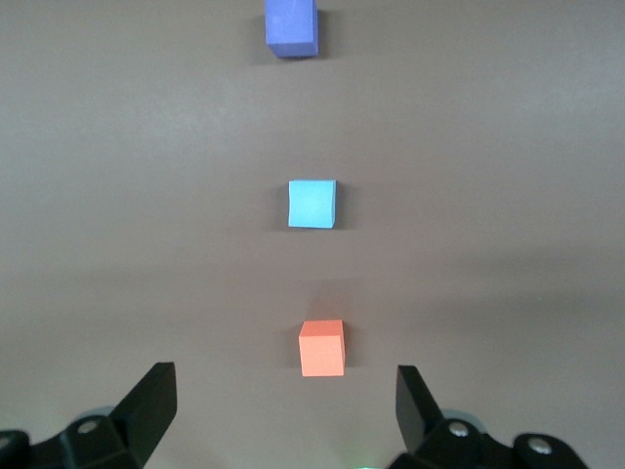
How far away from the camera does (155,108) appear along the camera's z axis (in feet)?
1.843

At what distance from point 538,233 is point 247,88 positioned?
0.468 m

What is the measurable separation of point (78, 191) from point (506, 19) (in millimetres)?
673

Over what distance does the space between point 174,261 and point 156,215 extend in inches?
3.06

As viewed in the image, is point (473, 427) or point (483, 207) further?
point (483, 207)

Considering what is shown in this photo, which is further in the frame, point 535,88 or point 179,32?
point 179,32

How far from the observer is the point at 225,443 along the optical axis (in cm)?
66.3

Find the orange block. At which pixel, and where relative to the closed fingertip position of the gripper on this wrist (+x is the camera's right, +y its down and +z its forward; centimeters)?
[322,348], offset (2.2, 10.3, 38.3)

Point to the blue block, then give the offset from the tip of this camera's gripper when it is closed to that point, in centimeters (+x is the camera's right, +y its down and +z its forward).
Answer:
(312, 204), offset (0.8, -10.2, 35.1)

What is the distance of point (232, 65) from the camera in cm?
53.9

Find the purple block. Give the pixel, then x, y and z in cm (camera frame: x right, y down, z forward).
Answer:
[291, 26], at (-2.9, -26.0, 46.6)

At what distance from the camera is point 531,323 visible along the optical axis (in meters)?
0.566

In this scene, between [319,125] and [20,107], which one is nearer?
[319,125]

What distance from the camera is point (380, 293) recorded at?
581 millimetres

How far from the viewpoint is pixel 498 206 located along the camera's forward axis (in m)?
0.538

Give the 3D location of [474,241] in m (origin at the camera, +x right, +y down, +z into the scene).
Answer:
(0.233, 0.009, 0.552)

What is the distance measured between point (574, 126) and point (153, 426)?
597 millimetres

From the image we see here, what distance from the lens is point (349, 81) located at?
0.527m

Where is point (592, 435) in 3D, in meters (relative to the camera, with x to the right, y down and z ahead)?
(0.436, 0.314, 0.590)

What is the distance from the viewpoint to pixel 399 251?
566 mm
